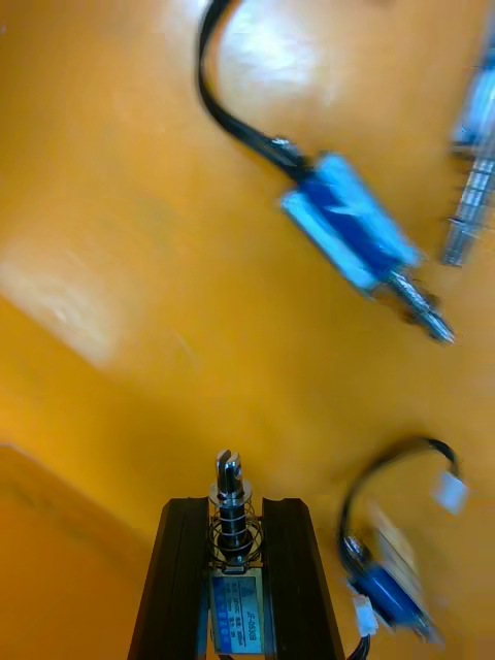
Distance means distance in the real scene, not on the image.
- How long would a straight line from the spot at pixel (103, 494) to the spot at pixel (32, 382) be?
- roughly 4.9cm
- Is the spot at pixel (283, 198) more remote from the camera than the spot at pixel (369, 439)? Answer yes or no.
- no
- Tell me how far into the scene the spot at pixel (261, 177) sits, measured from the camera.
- roughly 9.9cm
